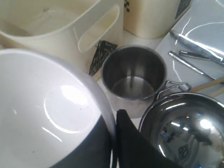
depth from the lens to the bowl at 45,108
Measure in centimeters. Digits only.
14.2
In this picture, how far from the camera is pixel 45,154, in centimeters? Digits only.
13.8
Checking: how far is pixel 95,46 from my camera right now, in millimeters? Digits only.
234
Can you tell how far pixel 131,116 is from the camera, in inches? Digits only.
10.2
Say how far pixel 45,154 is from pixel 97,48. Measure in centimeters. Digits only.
14.6
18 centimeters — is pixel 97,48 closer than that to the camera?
no
